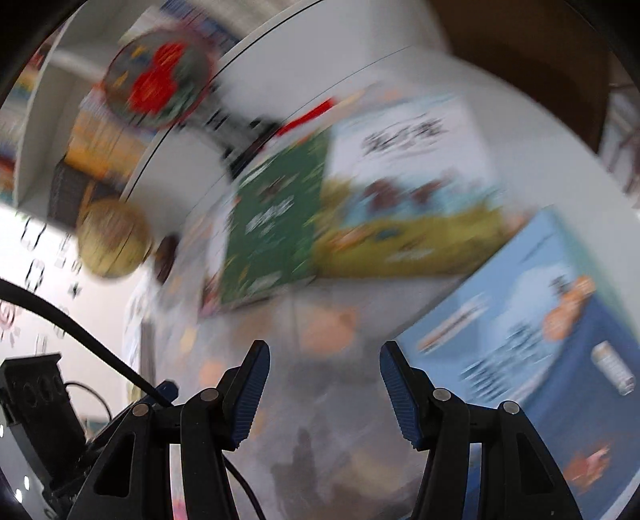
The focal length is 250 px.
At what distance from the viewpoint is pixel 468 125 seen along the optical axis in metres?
0.186

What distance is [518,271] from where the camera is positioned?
0.128 metres

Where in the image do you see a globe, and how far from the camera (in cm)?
(112, 244), 35.5 cm

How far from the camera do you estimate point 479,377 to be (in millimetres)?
126

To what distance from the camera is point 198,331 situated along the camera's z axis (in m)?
0.333

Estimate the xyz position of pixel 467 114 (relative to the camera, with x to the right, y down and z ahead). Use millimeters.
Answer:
(161, -187, 189)

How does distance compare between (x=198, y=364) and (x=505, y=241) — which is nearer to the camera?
(x=505, y=241)

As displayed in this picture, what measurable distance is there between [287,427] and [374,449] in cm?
8.8

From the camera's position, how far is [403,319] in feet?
0.576

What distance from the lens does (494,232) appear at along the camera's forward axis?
14.9 centimetres

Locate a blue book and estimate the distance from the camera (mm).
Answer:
(532, 320), 115 mm

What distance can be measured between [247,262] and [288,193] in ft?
0.318

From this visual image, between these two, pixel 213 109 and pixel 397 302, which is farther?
pixel 213 109

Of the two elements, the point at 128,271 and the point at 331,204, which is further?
the point at 128,271

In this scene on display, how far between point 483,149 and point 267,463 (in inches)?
14.88

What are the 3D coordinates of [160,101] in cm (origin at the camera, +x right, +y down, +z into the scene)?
(-27.6, -31.0, 26.4)

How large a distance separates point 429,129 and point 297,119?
266mm

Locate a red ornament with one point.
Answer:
(159,83)

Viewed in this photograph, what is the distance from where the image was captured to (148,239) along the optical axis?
1.473 ft

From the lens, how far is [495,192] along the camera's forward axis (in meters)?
0.157
